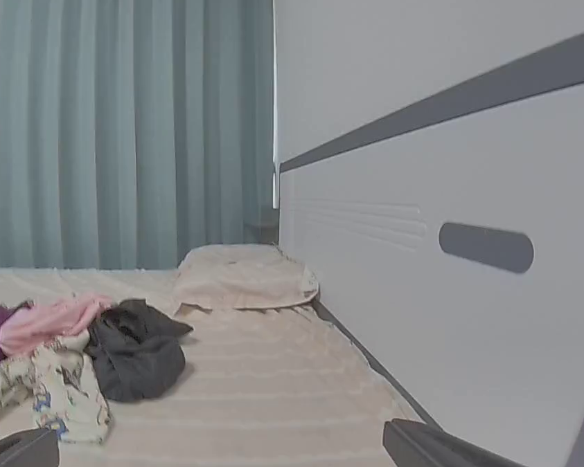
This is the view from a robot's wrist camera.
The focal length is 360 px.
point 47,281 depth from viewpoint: 1.157 m
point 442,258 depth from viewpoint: 0.486 m
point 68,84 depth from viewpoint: 1.562 m
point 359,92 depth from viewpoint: 0.762 m
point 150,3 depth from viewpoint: 1.631 m
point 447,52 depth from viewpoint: 0.454 m
